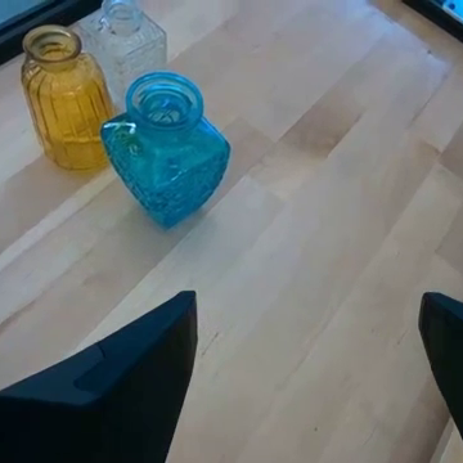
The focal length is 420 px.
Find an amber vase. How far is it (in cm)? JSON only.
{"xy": [62, 75], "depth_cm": 28.5}
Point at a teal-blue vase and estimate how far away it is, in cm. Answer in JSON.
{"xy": [167, 148], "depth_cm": 27.0}
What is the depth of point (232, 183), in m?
0.388
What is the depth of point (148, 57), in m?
0.356
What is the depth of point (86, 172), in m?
0.362
